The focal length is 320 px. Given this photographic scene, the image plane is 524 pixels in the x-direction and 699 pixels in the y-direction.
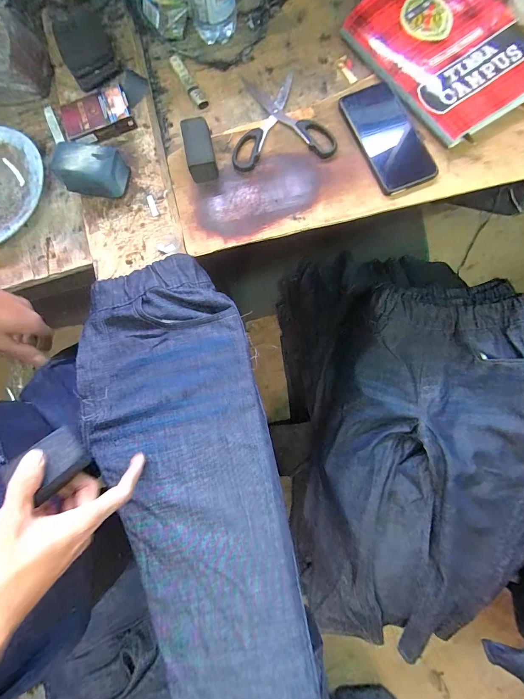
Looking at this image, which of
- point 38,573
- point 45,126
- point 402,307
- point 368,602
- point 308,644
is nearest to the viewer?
point 38,573

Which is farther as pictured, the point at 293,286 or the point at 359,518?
the point at 293,286

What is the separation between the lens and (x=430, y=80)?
16.35 inches

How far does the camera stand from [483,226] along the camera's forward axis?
1.208 meters

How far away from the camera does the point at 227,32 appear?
450mm

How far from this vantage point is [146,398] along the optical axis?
1.271ft

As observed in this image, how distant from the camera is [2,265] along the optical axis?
1.474ft

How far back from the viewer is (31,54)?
44.1cm

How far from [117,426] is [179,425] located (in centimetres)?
7.7

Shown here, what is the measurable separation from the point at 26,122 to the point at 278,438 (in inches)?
39.16

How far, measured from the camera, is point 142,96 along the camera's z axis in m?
0.449

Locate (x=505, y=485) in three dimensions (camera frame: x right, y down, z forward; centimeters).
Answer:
(48.7, 26.9, 65.5)

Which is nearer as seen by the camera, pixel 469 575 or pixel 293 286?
pixel 469 575

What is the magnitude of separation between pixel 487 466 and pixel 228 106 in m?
0.798

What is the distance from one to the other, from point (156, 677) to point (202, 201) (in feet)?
3.094

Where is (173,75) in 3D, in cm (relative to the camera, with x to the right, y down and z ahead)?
(-13.3, -41.5, 45.8)

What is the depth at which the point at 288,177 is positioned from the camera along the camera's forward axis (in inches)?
17.08

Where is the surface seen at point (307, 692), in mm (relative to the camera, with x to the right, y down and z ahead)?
(46, 345, 342)

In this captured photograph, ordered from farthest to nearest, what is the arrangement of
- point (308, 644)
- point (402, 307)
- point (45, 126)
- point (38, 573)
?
1. point (402, 307)
2. point (45, 126)
3. point (308, 644)
4. point (38, 573)

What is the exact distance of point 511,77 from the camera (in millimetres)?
406

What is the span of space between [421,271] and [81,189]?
972 mm

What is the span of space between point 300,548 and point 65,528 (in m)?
0.985

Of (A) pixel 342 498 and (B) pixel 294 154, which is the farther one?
(A) pixel 342 498
